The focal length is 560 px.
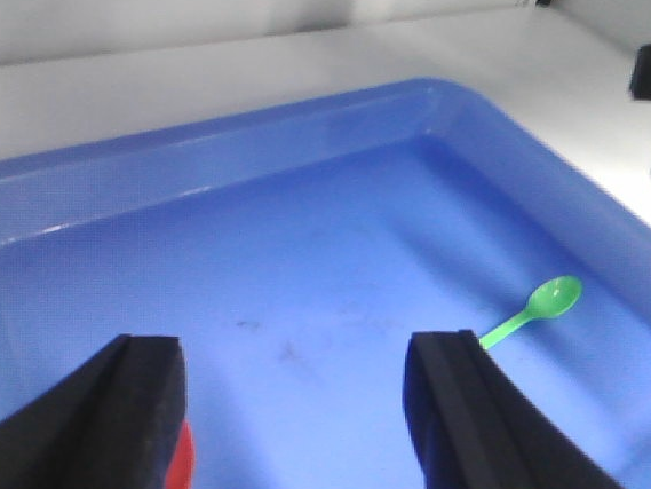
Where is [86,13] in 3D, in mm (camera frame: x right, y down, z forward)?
(-160, -155, 365)

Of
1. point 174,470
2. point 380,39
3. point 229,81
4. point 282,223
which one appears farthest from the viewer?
point 380,39

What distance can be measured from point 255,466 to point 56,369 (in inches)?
3.37

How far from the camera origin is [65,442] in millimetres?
73

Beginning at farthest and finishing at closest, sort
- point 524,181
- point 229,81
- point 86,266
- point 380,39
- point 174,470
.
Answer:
1. point 380,39
2. point 229,81
3. point 524,181
4. point 86,266
5. point 174,470

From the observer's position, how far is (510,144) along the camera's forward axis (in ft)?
1.138

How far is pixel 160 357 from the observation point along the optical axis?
95mm

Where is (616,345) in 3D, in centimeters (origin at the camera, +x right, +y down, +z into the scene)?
(14.2, 4.9, 28.6)

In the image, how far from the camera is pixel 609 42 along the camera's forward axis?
0.566 meters

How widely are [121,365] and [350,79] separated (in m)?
0.366

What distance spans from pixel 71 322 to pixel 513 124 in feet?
0.912

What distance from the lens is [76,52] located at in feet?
1.243

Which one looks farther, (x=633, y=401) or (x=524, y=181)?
(x=524, y=181)

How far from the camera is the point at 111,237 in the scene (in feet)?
0.872

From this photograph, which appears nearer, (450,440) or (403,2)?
(450,440)

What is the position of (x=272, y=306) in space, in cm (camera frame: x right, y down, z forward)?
(-2.4, 2.8, 25.8)

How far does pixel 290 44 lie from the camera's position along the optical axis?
0.446 m

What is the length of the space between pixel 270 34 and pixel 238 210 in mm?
226

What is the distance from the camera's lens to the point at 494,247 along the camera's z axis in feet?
1.042

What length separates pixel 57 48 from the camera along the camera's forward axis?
1.215ft

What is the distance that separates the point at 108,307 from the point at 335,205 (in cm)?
13.4

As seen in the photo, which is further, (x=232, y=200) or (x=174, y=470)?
(x=232, y=200)
